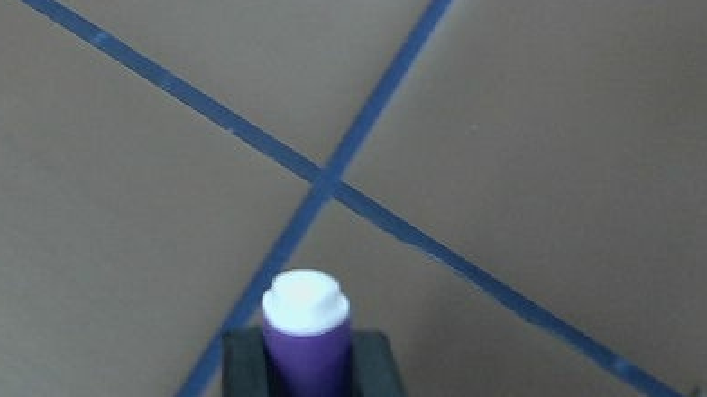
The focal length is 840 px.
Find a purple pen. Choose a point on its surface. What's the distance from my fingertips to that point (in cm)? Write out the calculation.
Where the fingertips would meet: at (304, 382), depth ≈ 16.0 cm
Purple pen: at (303, 304), depth ≈ 14.0 cm
Forward = object depth - fingertip depth = 14.0 - 16.0 = -2.0 cm
Right of the fingertips ≈ -0.2 cm
Down from the fingertips ≈ -2.0 cm
Total distance = sqrt(forward^2 + right^2 + down^2) = sqrt((-2.0)^2 + (-0.2)^2 + (-2.0)^2) = 2.8 cm
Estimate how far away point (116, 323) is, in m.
0.39
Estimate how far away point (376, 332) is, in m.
0.14
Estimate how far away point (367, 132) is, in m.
0.43
